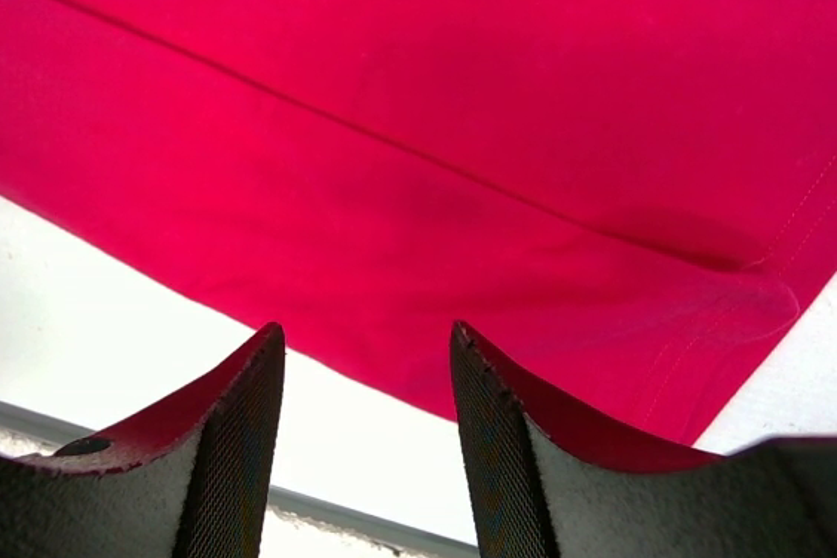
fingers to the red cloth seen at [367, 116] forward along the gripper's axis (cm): 10.1
